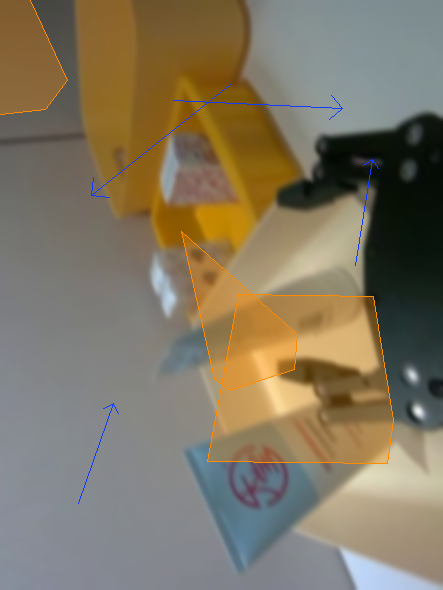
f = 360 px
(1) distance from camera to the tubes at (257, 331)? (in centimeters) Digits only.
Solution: 25.6
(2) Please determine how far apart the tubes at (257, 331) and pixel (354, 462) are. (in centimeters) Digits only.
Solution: 11.2
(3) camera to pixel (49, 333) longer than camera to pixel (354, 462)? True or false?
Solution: True
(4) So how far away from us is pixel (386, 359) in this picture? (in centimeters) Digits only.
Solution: 11.8
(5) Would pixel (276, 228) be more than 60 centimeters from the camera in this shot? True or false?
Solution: False
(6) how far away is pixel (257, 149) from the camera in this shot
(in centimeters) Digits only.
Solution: 32.8
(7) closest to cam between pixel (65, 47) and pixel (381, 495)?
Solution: pixel (381, 495)
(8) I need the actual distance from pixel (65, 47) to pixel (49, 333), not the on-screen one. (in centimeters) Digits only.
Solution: 53.3
